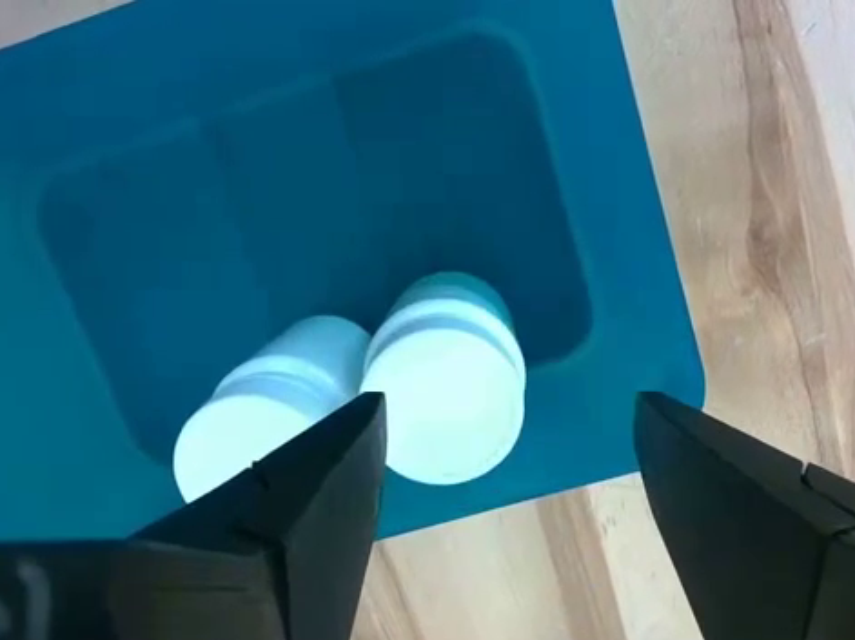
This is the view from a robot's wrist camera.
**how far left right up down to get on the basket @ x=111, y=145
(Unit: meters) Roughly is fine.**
Left 0.12 m and up 0.04 m.

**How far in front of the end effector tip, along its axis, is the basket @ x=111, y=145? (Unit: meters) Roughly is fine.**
0.10 m.

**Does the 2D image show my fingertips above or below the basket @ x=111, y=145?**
Below.

